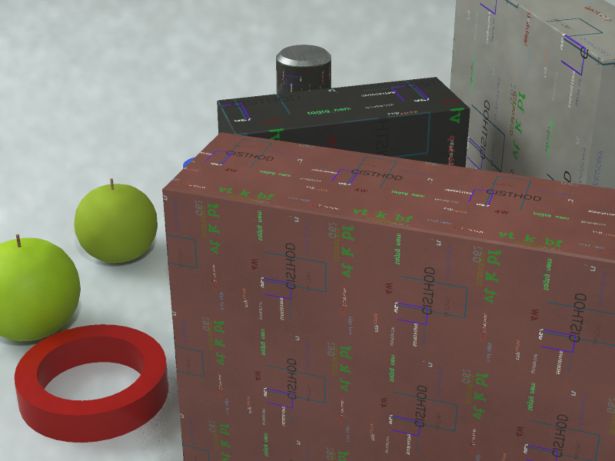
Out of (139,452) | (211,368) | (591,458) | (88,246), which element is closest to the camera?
(591,458)

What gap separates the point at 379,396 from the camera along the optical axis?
435 mm

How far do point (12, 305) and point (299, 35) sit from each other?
2.547 feet

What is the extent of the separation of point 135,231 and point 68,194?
0.177m

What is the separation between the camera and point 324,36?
144.5 centimetres

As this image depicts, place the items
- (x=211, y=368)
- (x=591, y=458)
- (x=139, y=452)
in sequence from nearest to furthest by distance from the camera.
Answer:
(x=591, y=458), (x=211, y=368), (x=139, y=452)

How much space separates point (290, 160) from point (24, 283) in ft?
1.294

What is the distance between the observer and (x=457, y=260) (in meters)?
0.392

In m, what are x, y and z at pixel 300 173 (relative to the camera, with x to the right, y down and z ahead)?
(-0.003, -0.024, 0.433)

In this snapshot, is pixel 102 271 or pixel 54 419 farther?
pixel 102 271

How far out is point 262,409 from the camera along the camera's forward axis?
46.0 cm

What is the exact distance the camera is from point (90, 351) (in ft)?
2.587

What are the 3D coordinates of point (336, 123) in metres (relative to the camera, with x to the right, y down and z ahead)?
(0.018, -0.069, 0.671)

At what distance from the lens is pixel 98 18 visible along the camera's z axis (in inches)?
59.61

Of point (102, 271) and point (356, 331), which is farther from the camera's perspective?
point (102, 271)

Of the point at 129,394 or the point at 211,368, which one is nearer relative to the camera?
the point at 211,368

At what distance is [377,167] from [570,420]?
128 millimetres

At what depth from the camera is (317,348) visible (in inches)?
17.09

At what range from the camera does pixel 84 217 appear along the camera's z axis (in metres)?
0.888

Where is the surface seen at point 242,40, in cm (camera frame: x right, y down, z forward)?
(-8.9, -26.0, 143.2)

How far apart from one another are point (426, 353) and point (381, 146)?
290 mm

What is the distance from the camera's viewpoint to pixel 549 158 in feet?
2.179

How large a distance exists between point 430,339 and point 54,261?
450 mm
